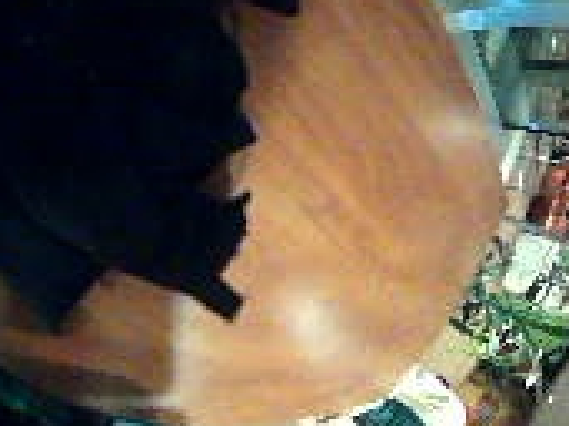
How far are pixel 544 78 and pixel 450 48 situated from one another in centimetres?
142.5

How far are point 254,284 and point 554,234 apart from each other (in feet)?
6.623

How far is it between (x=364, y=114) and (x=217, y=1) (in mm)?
157

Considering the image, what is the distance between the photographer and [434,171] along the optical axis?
28.9 centimetres

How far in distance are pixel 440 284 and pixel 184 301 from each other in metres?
0.440

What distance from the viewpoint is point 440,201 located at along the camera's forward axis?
320 millimetres

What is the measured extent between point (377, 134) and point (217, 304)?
0.204 m

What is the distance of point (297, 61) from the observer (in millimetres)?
172

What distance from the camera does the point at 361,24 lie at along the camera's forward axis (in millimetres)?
176

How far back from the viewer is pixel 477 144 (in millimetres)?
321

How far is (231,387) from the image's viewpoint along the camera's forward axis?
278 mm

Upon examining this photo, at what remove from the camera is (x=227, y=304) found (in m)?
0.140

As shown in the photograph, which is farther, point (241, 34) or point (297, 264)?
point (297, 264)

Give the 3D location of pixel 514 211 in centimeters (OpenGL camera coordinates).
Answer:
(335.7, -10.9, -273.7)

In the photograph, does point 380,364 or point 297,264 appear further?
point 380,364

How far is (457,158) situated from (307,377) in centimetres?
39.1

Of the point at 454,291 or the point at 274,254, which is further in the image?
the point at 454,291

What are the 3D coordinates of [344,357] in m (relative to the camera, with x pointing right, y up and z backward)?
(0.082, -0.225, -0.355)

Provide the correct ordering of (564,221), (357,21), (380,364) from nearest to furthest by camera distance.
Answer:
(357,21)
(380,364)
(564,221)

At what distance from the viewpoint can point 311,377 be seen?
33.8cm

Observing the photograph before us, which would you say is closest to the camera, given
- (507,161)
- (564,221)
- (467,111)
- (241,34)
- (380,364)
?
(241,34)

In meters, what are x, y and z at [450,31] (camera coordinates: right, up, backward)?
(0.466, 0.522, -0.495)

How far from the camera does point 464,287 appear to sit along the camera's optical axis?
499 millimetres
